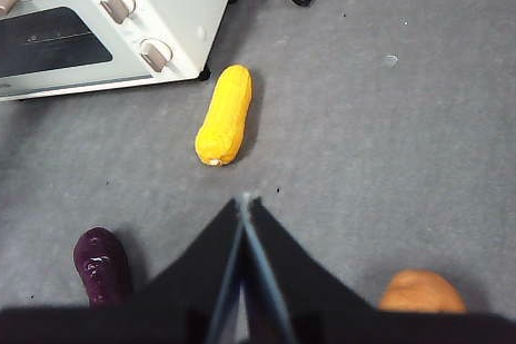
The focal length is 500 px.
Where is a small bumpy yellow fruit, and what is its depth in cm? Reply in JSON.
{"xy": [218, 141], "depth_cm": 49.7}
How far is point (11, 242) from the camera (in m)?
0.578
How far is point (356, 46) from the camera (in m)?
0.549
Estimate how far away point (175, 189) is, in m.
0.527
